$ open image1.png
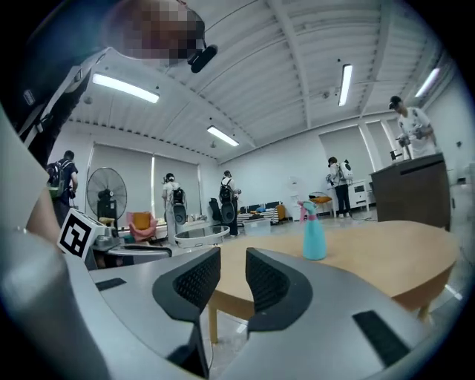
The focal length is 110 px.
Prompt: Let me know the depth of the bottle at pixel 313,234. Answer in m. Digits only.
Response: 0.29

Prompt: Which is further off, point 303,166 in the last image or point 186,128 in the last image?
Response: point 303,166 in the last image

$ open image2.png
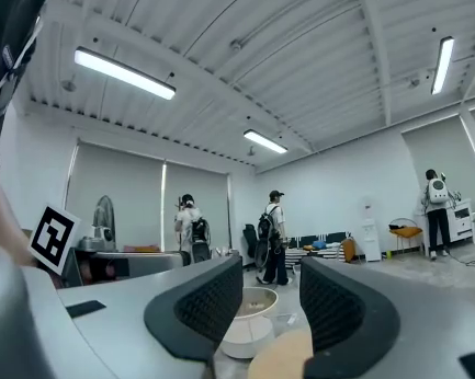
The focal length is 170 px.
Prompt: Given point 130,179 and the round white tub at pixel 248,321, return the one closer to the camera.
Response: round white tub at pixel 248,321

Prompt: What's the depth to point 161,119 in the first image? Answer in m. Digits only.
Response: 2.04

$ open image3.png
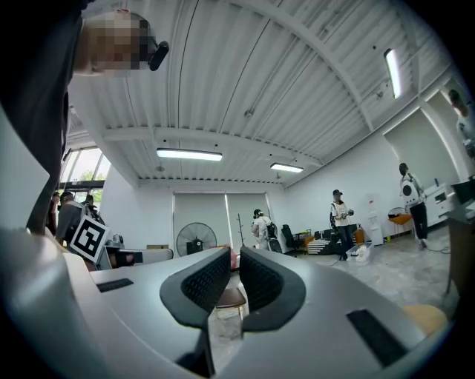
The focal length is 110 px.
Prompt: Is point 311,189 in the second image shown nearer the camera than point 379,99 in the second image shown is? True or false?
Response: false

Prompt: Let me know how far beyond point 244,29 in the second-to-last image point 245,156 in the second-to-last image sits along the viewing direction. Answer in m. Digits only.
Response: 3.04

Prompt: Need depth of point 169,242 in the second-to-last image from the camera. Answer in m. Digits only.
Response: 3.19

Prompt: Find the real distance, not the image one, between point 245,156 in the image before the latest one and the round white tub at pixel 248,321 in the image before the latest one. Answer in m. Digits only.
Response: 3.77

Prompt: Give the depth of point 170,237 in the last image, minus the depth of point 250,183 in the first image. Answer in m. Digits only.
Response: -1.25

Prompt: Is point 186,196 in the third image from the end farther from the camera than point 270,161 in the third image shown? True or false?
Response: true

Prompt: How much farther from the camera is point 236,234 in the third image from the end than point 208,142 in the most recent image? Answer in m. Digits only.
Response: 0.44

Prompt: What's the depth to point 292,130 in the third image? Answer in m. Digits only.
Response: 1.95

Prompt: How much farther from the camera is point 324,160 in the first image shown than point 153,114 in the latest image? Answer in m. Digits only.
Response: 1.47

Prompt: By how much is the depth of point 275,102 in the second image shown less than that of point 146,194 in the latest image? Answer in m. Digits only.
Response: 0.50

